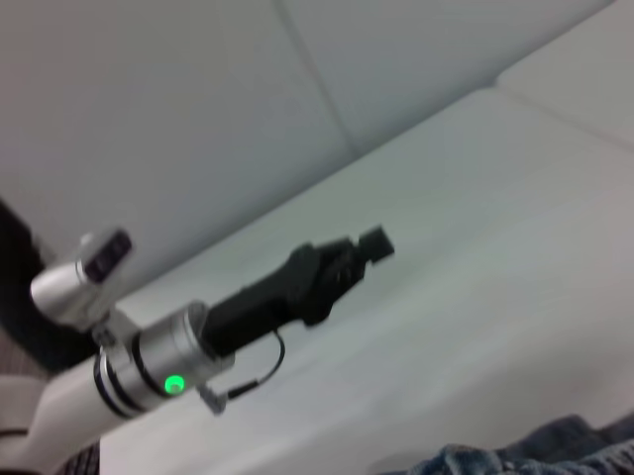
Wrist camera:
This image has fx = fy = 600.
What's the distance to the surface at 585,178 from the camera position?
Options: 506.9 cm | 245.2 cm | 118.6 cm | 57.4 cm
57.4 cm

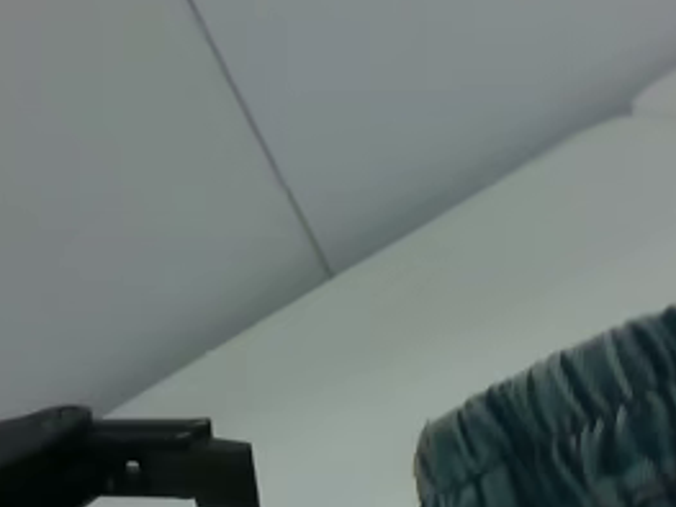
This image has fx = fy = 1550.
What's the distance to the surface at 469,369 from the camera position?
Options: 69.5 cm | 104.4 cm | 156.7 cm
69.5 cm

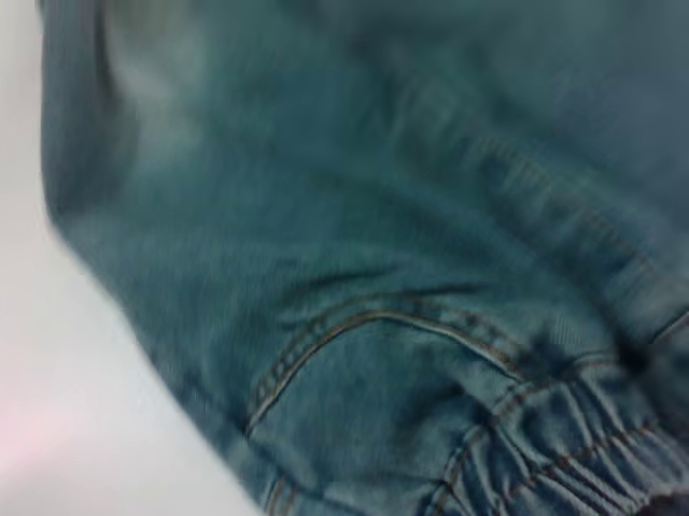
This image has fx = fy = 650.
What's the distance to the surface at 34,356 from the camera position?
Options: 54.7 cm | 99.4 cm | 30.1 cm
30.1 cm

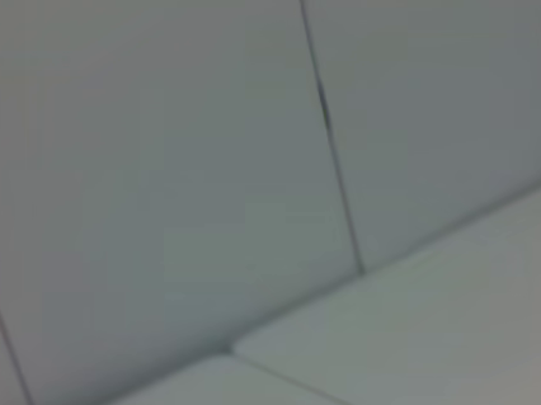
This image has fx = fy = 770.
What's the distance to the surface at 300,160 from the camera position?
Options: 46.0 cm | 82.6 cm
82.6 cm

